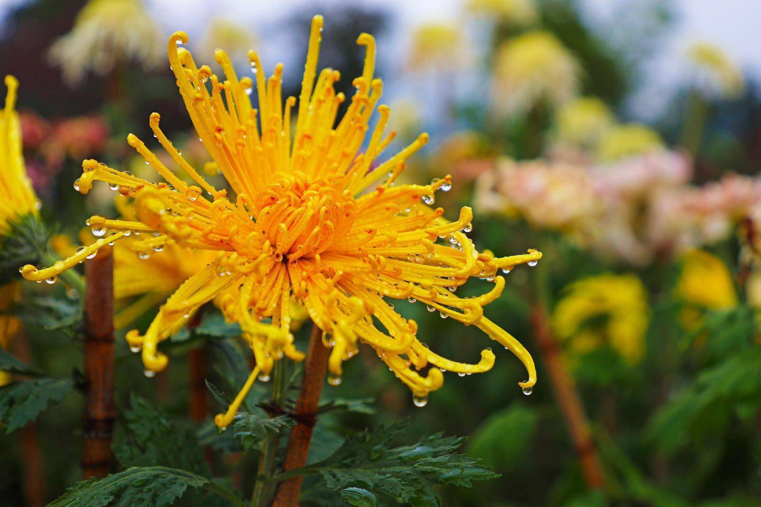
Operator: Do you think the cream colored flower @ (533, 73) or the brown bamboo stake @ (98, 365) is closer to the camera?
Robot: brown bamboo stake
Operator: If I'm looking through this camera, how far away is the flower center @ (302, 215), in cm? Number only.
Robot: 29.6
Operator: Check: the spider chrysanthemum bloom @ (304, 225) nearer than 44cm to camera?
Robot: yep
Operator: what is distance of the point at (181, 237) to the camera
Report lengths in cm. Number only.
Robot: 27.5
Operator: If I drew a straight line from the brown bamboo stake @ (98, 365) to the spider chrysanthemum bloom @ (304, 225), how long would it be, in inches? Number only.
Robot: 3.3
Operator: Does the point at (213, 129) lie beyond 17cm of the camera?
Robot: yep
